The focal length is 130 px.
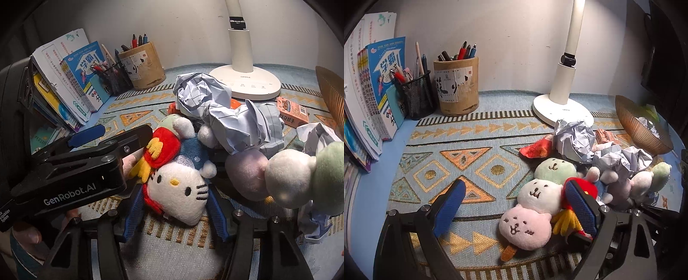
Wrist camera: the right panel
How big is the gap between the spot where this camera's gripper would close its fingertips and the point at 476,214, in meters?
0.062

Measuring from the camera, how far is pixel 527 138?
0.752 feet

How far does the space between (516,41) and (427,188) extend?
349 mm

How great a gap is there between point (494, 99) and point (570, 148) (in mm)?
248

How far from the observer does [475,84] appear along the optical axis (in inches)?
9.80

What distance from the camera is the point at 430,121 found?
0.802 feet

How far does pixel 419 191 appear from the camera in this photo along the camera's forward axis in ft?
0.447

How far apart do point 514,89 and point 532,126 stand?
14.9 cm

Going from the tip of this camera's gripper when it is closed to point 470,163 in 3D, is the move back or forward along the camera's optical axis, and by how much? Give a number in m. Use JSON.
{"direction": "forward", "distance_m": 0.051}

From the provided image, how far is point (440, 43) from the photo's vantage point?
0.207m

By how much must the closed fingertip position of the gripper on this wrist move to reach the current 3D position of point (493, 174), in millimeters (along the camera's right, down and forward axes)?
(-28, 6, 42)

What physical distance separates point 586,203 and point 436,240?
0.094 metres

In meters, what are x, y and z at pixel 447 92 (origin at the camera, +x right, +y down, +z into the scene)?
(-0.131, -0.100, 0.220)

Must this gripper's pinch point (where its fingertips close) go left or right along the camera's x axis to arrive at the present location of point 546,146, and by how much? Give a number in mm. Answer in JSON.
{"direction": "right", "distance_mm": 42}

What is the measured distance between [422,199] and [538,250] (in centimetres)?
15.1

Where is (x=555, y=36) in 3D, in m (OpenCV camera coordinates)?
(0.107, -0.279, 0.248)

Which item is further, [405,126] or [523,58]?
[523,58]

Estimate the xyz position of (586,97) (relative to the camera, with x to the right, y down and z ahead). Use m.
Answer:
(0.254, -0.164, 0.397)

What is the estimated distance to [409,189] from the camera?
0.134 m

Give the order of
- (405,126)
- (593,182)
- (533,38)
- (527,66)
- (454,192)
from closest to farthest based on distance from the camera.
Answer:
(454,192) → (593,182) → (405,126) → (533,38) → (527,66)

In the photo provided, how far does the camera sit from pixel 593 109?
1.177ft

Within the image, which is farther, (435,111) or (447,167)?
(435,111)

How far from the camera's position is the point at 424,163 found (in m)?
0.169

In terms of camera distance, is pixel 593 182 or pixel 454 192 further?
pixel 593 182

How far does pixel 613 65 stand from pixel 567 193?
0.502 meters

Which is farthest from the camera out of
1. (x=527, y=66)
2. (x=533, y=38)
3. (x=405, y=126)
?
(x=527, y=66)

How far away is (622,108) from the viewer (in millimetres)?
253
